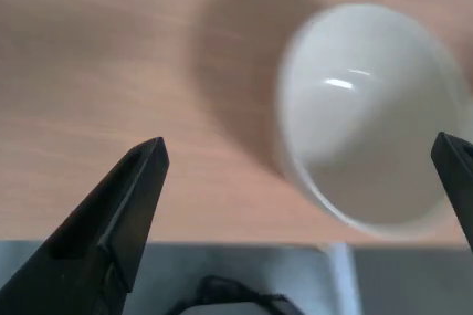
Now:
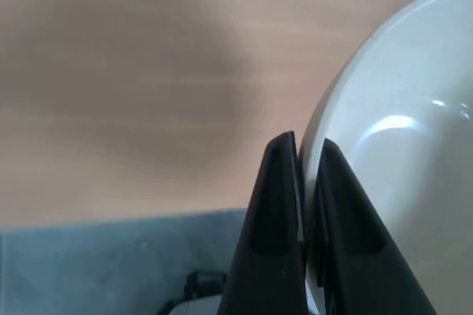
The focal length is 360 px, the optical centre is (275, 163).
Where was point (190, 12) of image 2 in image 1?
[260, 43]
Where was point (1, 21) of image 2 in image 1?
[80, 39]
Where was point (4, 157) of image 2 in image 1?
[66, 177]
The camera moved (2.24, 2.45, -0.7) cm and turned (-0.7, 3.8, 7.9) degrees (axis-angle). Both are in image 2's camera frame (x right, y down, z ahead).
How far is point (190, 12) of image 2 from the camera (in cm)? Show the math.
Same point in image 1: (260, 43)
Lens distortion: small
With the camera's turn undone = (260, 43) rotated by (0.7, -3.8, -7.9) degrees = (219, 42)
Shift in y = 42 - 12 = 30 px
Pixels from centre = 42 - 163 = -121 px
Depth = (focal length * move down - pixels from centre * move ahead) / shift = (360 * 2.45 - (-121) * (-0.7)) / 30 = (882 - 84.7) / 30 = 797.3 / 30 = 26.6 cm
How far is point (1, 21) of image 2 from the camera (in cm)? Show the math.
Same point in image 1: (80, 39)
Lens distortion: too large to triangulate
Depth ~ 20.5 cm
